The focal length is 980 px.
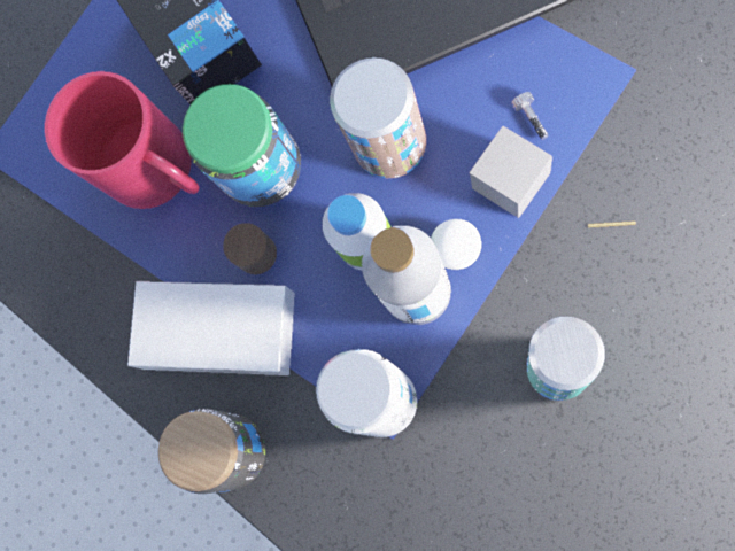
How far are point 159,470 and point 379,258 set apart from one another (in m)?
1.077

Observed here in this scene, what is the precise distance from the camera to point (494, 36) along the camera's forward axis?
0.890 metres

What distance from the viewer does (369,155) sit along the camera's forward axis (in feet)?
2.668

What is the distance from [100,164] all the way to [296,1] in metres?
0.238

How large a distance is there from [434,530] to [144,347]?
0.293m

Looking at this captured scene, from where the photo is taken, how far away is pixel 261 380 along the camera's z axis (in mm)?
866

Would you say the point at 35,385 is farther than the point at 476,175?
Yes

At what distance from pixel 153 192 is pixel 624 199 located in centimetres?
41.4

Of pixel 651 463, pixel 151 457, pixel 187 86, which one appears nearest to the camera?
pixel 651 463

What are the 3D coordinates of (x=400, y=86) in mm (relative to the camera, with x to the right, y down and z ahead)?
(26, -148, 764)

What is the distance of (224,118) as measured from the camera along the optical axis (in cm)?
79.0

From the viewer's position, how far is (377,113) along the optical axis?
76.3 centimetres

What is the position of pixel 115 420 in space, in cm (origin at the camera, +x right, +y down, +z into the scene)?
(-42.9, 24.7, 166.5)

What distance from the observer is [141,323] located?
2.785 ft

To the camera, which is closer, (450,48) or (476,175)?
(476,175)

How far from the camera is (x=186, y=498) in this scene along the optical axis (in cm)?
162.2

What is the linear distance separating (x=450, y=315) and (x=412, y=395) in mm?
86

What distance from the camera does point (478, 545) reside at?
81.3cm

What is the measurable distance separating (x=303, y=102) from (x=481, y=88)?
16.4 centimetres

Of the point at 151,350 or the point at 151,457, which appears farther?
the point at 151,457

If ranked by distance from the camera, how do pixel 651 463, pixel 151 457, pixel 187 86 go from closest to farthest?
pixel 651 463, pixel 187 86, pixel 151 457

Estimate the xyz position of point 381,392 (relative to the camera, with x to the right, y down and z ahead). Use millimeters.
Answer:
(10, 83, 695)

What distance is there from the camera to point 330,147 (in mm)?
893
